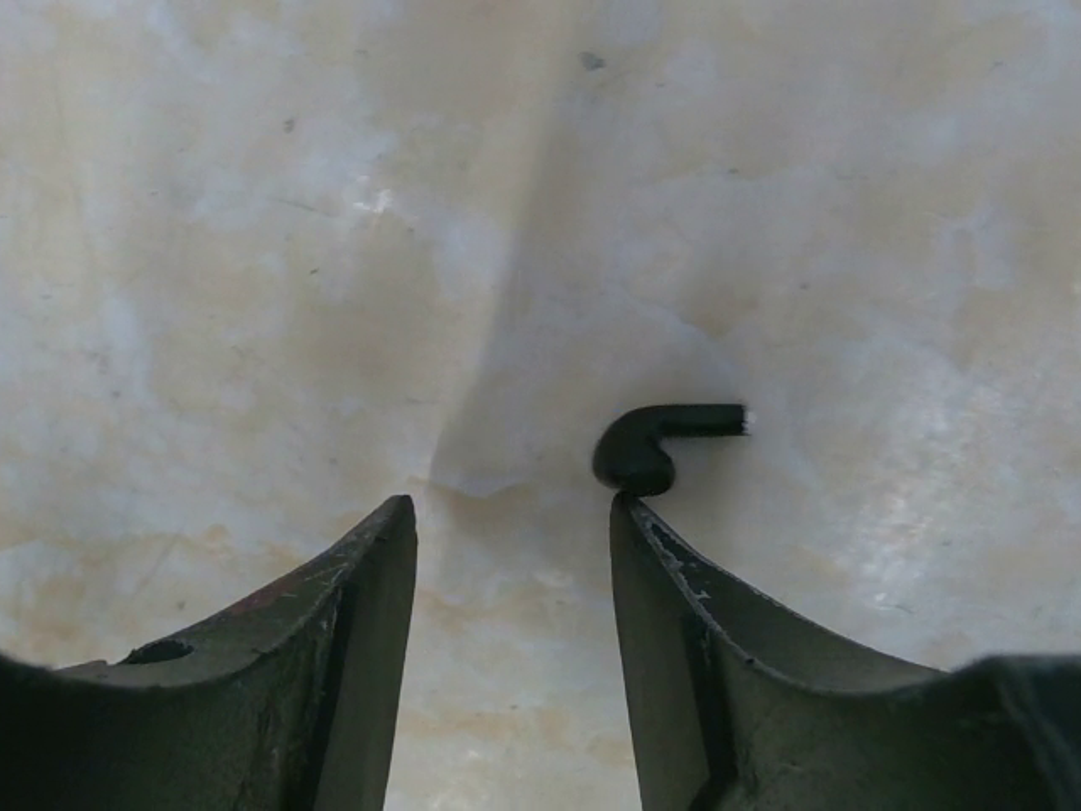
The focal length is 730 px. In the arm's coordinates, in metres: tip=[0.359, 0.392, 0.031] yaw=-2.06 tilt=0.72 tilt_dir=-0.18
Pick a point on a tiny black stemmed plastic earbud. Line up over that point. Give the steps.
Tiny black stemmed plastic earbud: pixel (634, 465)
Spot straight below the gripper: (525, 497)
Gap right in the picture ~ 0.023 m
Gap up in the picture ~ 0.010 m
Picture right, in the arm's axes = (cos(yaw), sin(yaw)) = (cos(-2.06), sin(-2.06)) = (-0.470, -0.883)
Picture up, in the arm's axes = (-sin(yaw), cos(yaw)) = (0.883, -0.470)
Move = gap right * picture right + gap up * picture up = 0.023 * (-0.470, -0.883) + 0.010 * (0.883, -0.470) = (-0.002, -0.025) m
New position = tip + move = (0.359, 0.392) + (-0.002, -0.025) = (0.357, 0.367) m
Distance to move = sqrt((-0.002)**2 + (-0.025)**2) = 0.025 m
Lined up to begin with (within 0.02 m)? 0.025 >= 0.02, so no
